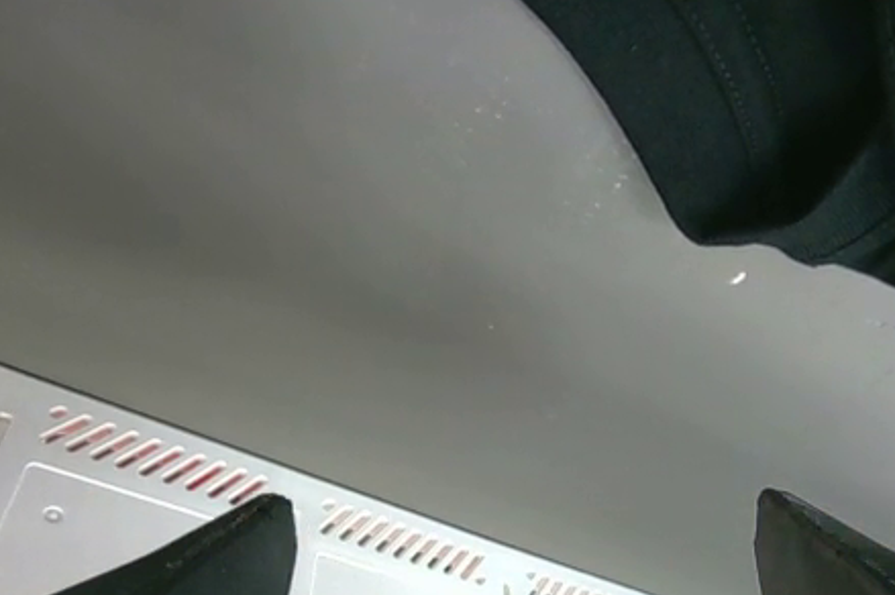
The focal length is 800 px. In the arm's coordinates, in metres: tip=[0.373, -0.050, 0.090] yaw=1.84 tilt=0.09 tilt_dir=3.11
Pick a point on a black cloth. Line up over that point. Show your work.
Black cloth: at (883, 98)
Going straight down, the gripper lands at: (515, 278)
Error right in the picture ~ 0.066 m
Error up in the picture ~ 0.058 m
Picture right, in the arm's axes = (cos(yaw), sin(yaw)) = (cos(1.84), sin(1.84)) = (-0.266, 0.964)
Picture up, in the arm's axes = (-sin(yaw), cos(yaw)) = (-0.964, -0.266)
Move = error right * picture right + error up * picture up = 0.066 * (-0.266, 0.964) + 0.058 * (-0.964, -0.266) = (-0.073, 0.048) m
Goal = tip + move = (0.373, -0.050) + (-0.073, 0.048) = (0.300, -0.002) m
Distance to move = sqrt((-0.073)**2 + 0.048**2) = 0.087 m
Lined up already (within 0.02 m)? 0.087 >= 0.02, so no
